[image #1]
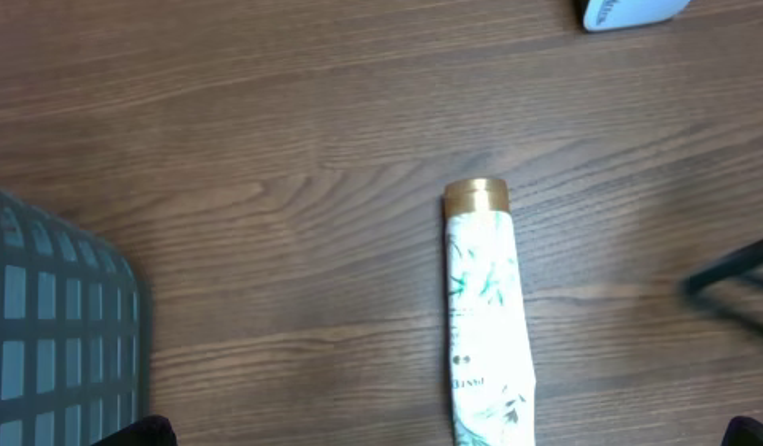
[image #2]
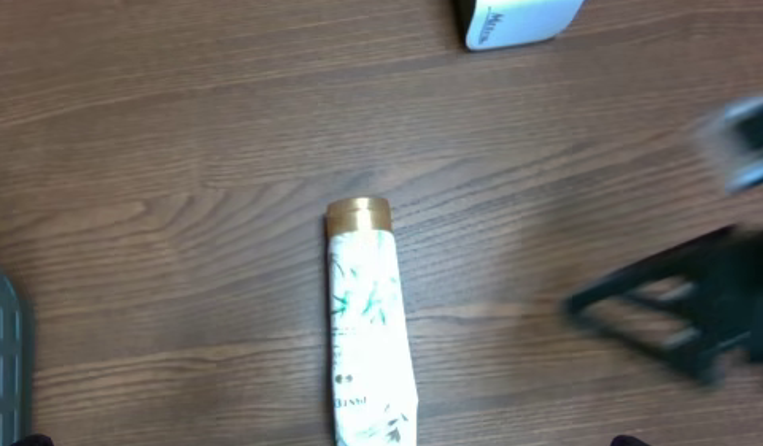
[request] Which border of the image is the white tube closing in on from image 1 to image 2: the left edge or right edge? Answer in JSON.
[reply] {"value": "left edge"}
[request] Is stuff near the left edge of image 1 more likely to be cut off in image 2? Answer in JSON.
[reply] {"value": "yes"}
